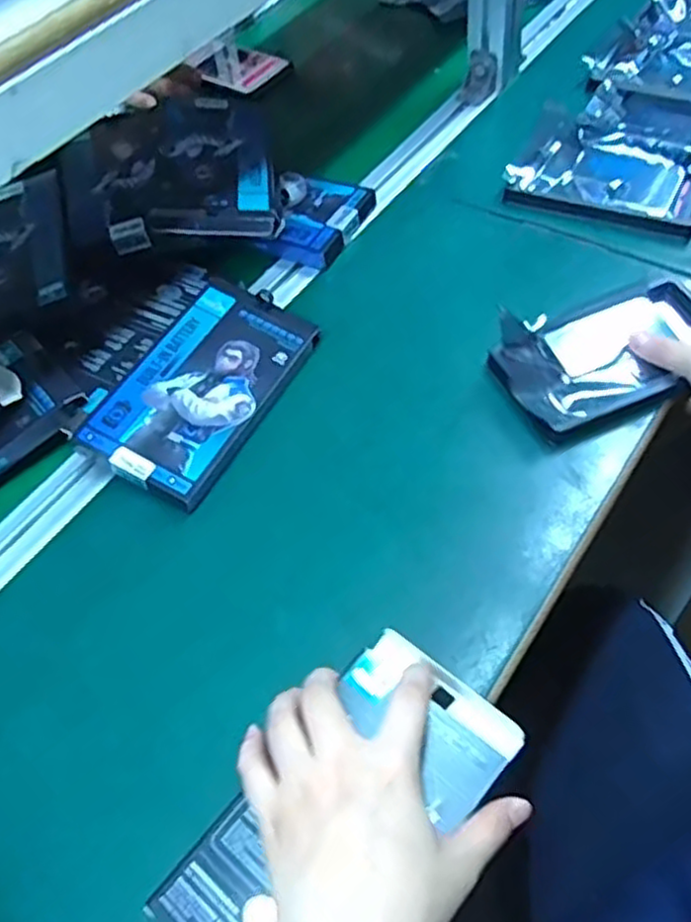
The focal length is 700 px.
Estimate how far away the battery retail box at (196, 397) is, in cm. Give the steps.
Edge pixels: (260, 301), (126, 479)
Real span ≈ 16.2 cm
Span in the image = √((260 - 126)² + (479 - 301)²) = 223 px
Depth = focal length × real span / span in the image = 700 × 16.2 / 223 = 50.9 cm
